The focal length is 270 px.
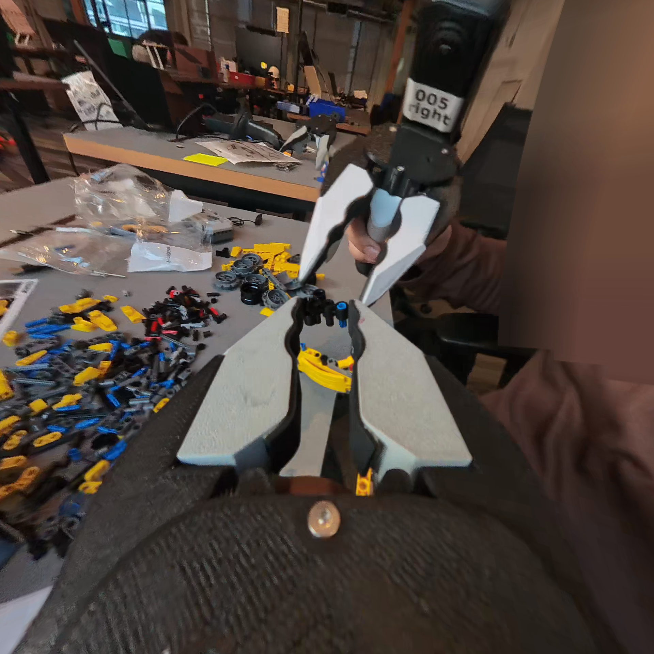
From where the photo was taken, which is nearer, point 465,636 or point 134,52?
point 465,636

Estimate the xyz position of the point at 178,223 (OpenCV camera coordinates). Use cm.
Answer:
(-25.4, -17.6, 46.9)

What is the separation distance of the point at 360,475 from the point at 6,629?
0.671 ft

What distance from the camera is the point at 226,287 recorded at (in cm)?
41.2

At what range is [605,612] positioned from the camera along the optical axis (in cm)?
15.4

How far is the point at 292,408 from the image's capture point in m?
0.075

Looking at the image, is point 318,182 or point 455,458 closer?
point 455,458

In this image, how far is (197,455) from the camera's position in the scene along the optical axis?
0.064m

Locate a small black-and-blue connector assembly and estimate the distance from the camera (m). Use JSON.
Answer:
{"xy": [324, 311], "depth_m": 0.153}

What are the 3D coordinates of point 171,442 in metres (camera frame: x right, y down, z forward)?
(-0.038, 0.028, 0.067)

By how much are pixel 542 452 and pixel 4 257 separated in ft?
2.003

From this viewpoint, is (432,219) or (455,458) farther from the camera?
(432,219)

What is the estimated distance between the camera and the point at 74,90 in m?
2.335

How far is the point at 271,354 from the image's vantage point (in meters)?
0.095

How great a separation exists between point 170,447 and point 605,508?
0.259 metres

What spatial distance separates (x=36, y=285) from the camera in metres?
0.351

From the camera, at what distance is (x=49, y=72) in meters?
4.189

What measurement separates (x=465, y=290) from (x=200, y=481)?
353 mm
